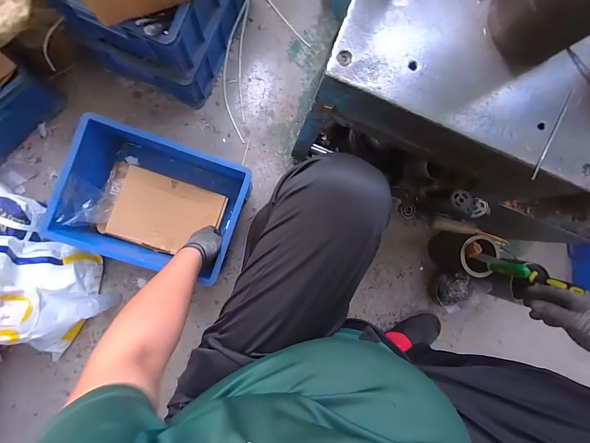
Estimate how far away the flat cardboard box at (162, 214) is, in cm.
73.4
